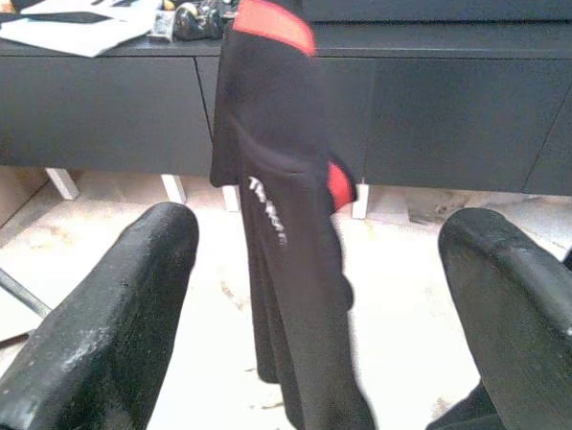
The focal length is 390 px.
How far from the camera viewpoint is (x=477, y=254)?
0.274 ft

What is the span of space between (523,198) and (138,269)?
130.3 centimetres

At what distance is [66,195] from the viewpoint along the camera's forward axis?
125.0cm

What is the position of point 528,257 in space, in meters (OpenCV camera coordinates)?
(0.047, 0.008, 0.074)

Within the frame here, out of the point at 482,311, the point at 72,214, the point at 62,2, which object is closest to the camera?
the point at 482,311

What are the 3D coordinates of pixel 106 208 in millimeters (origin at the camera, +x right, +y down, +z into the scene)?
(-567, -20, 1222)

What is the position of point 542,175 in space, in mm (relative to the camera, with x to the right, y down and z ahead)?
(571, -88, 840)

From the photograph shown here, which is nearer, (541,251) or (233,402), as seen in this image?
(541,251)

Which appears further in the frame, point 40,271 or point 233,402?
point 40,271

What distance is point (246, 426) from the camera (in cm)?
75.5

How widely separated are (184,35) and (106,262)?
82.7 cm

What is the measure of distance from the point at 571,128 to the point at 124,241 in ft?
3.007

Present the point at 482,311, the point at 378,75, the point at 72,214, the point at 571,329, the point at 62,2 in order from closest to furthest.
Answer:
the point at 571,329
the point at 482,311
the point at 378,75
the point at 62,2
the point at 72,214

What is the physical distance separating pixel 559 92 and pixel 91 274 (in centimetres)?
87.6

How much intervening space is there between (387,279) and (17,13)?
1.093 m

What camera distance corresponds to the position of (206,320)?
926mm

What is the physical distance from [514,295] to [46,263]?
1233mm

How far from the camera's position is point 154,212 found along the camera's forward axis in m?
0.092

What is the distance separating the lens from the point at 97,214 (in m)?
1.206

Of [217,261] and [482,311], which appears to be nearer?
[482,311]

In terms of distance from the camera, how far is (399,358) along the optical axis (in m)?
0.826

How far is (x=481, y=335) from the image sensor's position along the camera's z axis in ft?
0.275

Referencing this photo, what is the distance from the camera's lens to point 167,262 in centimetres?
7.7
